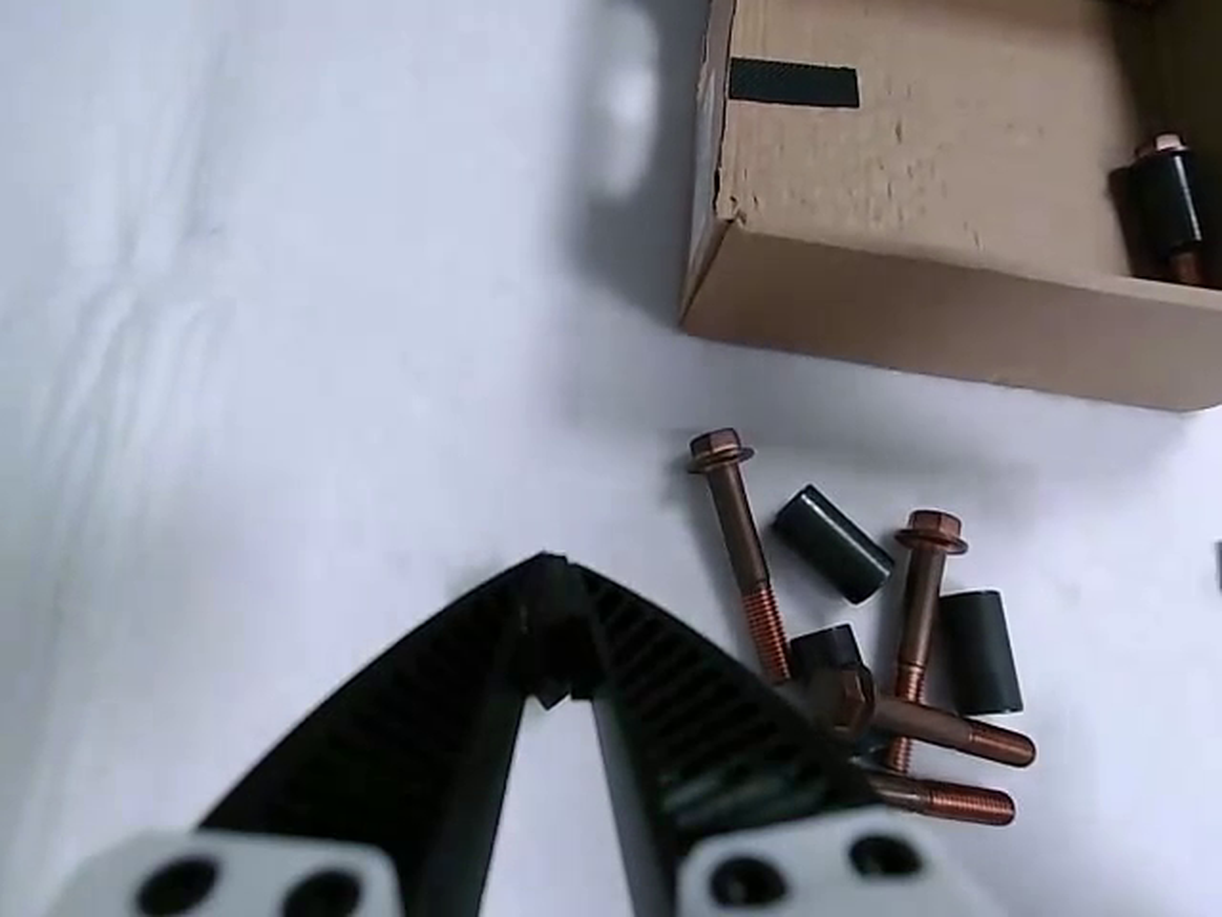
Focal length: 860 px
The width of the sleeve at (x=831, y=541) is 1.8 centimetres.
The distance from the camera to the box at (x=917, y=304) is 23.9 centimetres.
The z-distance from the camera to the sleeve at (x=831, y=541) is 24.8 centimetres.
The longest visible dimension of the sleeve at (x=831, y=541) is 3.5 centimetres.
